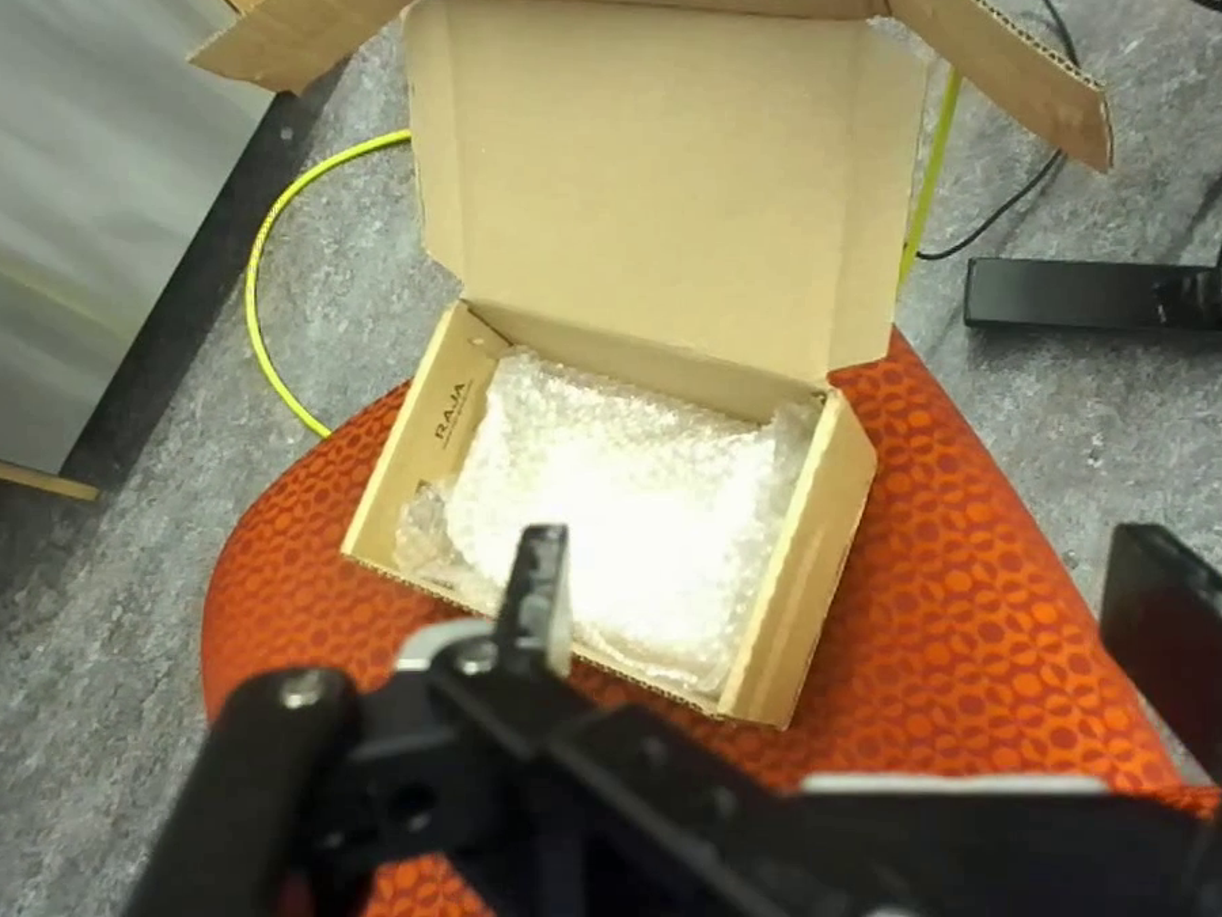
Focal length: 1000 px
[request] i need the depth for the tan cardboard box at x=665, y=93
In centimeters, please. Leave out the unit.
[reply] 43.0
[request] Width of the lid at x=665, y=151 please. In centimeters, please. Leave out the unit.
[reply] 15.1
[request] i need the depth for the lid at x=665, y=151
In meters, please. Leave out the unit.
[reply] 0.442
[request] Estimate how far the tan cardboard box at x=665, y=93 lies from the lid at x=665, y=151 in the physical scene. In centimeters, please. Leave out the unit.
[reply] 2.5
